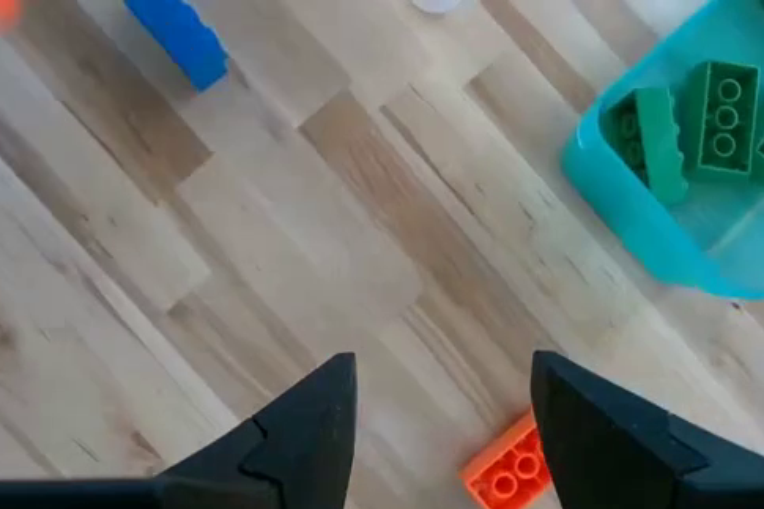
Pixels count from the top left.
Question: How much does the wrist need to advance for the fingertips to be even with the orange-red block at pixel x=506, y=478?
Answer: 0.126 m.

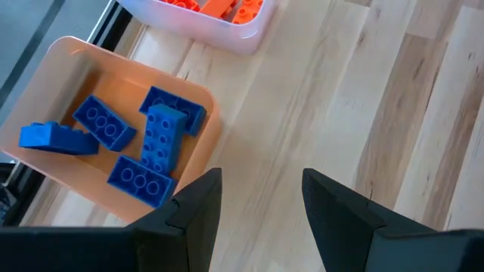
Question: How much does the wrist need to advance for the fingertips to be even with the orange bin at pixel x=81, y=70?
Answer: 0.192 m.

